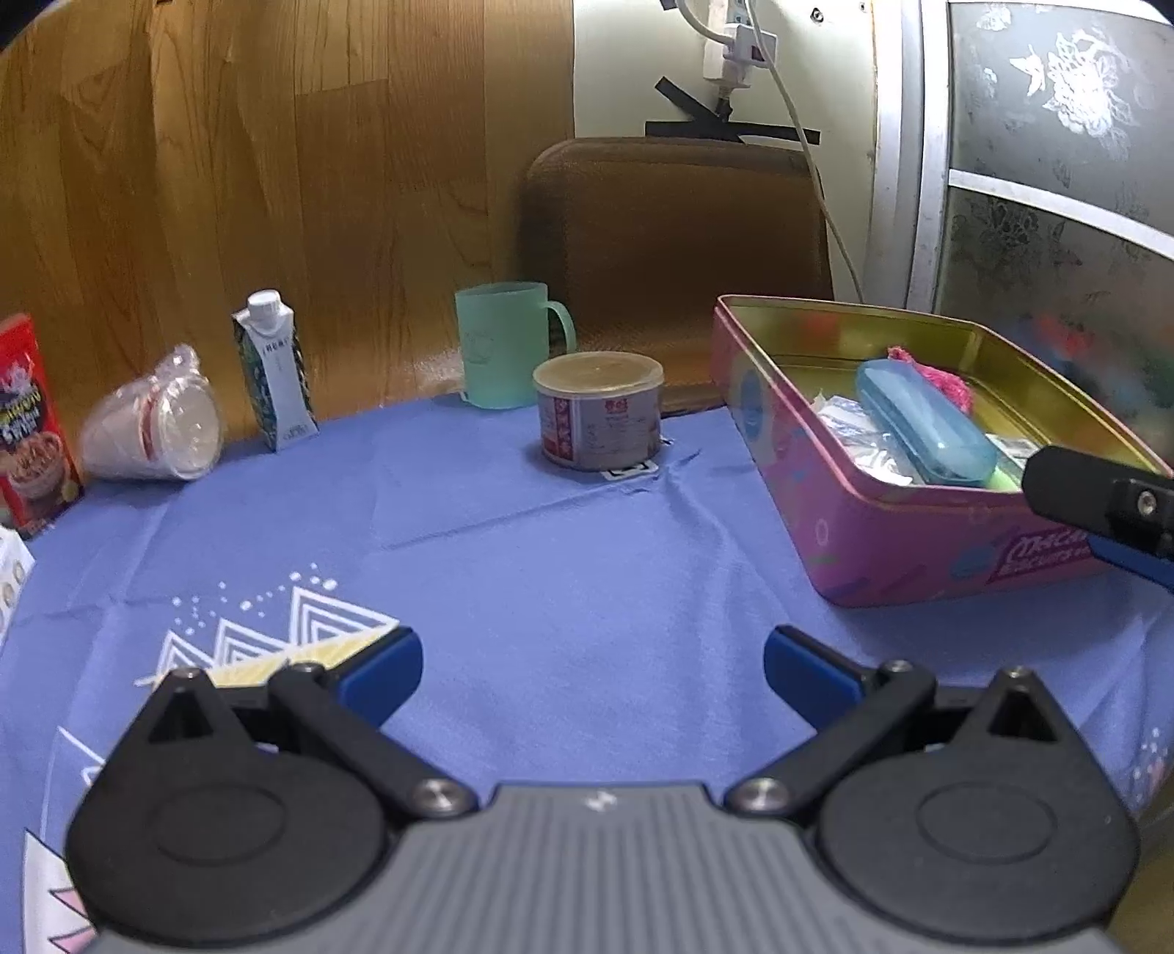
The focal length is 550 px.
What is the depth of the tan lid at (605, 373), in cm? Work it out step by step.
Real size ≈ 8.6 cm
Edges: (533, 375), (662, 373)
Apparent size = √((662 - 533)² + (375 - 373)²) = 129 px
Depth = focal length × real size / apparent size = 550 × 8.6 / 129 = 36.7 cm
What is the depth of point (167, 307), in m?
0.40
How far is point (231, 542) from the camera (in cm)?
29.5
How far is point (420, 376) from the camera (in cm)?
51.4
